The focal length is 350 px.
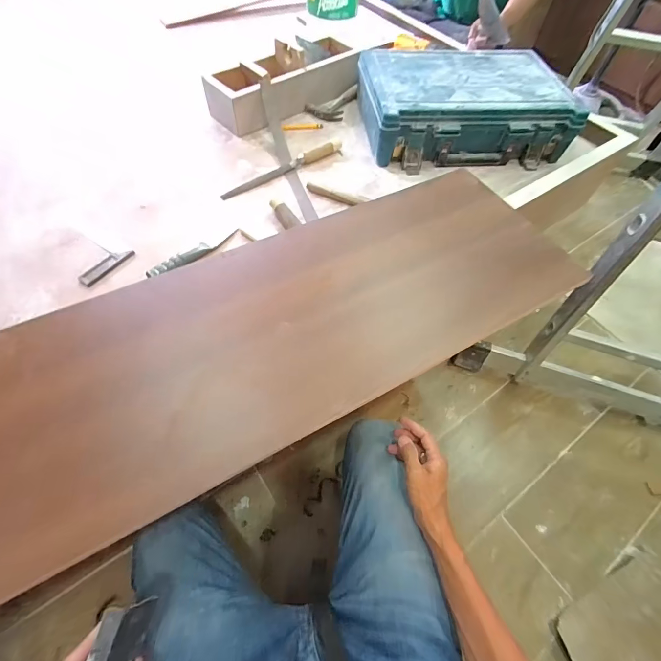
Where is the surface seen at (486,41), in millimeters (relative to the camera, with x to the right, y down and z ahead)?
(435, -808, 974)

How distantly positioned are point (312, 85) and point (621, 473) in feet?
4.079

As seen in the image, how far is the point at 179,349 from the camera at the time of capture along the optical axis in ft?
1.682

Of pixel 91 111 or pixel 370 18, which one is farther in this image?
pixel 370 18

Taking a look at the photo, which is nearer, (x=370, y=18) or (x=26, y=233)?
(x=26, y=233)

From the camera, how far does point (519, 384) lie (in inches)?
37.53

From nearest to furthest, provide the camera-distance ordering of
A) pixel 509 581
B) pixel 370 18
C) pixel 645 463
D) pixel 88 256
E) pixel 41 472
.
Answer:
pixel 41 472 → pixel 88 256 → pixel 509 581 → pixel 645 463 → pixel 370 18

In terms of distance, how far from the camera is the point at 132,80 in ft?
3.417

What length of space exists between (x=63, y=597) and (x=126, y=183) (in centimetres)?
85.6

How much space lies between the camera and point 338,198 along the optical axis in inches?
29.92

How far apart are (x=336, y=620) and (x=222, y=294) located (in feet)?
1.550

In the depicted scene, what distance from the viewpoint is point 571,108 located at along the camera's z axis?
2.510 feet

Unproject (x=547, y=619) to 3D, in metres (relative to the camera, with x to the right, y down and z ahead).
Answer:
(0.431, 0.575, 0.693)

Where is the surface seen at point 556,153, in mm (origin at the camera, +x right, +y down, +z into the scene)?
(555, -436, 856)

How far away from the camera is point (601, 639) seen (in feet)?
2.218

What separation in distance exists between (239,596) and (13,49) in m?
1.712

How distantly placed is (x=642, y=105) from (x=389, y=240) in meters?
1.869

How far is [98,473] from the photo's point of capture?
0.434m

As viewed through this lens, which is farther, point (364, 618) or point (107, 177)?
point (107, 177)

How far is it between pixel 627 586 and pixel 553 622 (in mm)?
189

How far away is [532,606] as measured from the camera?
706 millimetres

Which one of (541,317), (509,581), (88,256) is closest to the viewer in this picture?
(88,256)

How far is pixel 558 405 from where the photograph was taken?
932mm
